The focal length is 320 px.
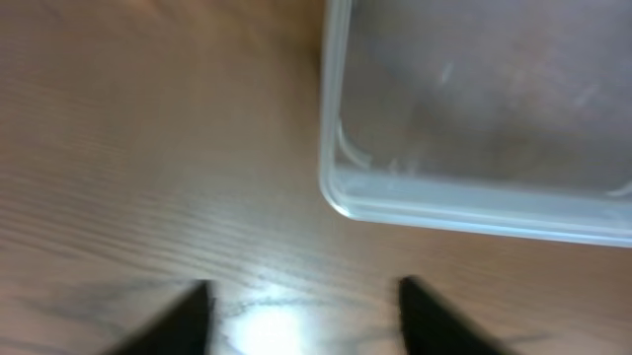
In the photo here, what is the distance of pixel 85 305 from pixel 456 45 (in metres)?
0.34

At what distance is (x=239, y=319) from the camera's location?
24.9cm

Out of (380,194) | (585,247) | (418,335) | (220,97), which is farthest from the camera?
(585,247)

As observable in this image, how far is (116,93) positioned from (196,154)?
0.07 meters

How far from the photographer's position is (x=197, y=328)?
0.241 feet

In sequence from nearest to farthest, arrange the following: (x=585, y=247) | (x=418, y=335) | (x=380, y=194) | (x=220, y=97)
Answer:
1. (x=418, y=335)
2. (x=220, y=97)
3. (x=380, y=194)
4. (x=585, y=247)

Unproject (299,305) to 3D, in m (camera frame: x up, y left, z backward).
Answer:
(-0.100, 0.015, -0.253)

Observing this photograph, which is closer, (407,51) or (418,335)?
(418,335)

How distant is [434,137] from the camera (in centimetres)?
24.7

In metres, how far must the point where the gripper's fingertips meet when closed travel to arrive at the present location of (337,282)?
0.17

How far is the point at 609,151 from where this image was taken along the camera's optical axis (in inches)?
10.45

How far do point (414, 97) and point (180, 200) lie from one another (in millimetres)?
189

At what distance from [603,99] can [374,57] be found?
19.4cm

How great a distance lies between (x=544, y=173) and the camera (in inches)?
10.29

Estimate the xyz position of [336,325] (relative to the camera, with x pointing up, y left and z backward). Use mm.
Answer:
(-120, -14, -259)

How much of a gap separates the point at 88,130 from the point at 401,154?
224 millimetres

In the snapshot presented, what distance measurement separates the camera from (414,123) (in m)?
0.24

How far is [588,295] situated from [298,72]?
0.32 m

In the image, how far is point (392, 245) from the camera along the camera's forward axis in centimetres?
25.5

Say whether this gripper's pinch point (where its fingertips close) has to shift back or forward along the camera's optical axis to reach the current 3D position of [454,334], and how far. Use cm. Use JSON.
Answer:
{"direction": "back", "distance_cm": 3.4}

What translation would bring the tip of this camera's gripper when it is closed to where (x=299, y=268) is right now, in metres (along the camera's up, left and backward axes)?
(-0.037, 0.014, -0.154)

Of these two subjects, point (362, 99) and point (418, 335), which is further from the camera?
point (362, 99)

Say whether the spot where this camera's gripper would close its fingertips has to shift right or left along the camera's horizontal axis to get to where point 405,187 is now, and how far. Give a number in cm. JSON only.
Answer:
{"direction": "right", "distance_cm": 6.8}

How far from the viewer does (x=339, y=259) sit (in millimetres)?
252

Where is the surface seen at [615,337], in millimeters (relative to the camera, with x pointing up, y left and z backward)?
(-146, -271, -291)

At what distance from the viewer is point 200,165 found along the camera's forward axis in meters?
0.23

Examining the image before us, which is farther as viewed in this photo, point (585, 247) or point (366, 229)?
point (585, 247)
